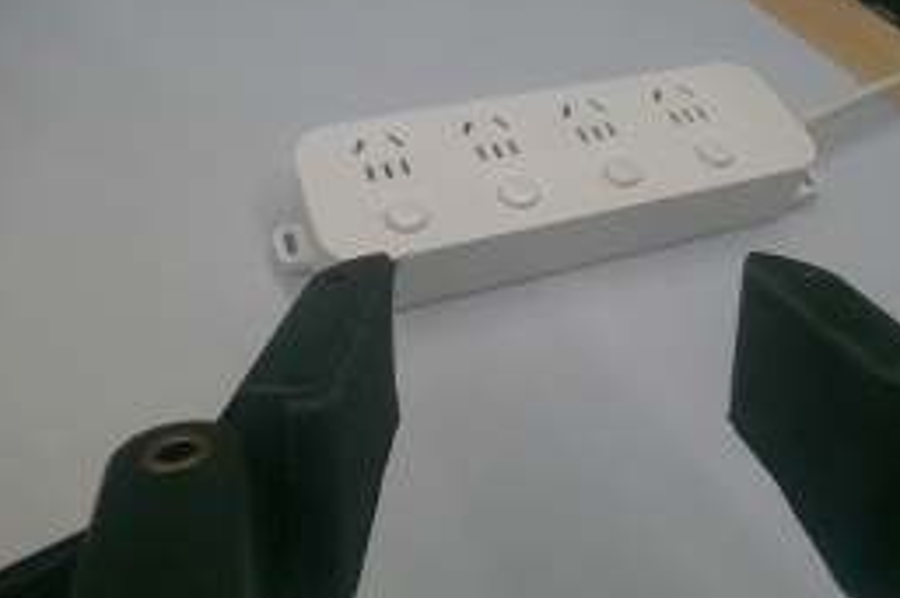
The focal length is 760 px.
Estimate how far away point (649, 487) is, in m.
0.24
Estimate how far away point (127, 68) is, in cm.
33.8
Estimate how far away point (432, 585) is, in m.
0.22
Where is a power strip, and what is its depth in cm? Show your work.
Pixel: (527, 183)
Opposite edges: (283, 229), (811, 141)
Span in pixels = √((811 − 283)² + (229 − 141)²) = 535 px
Actual span ≈ 21.2 cm
Distance = focal length × actual span ÷ span in pixels = 760 × 21.2 ÷ 535 = 30.1 cm
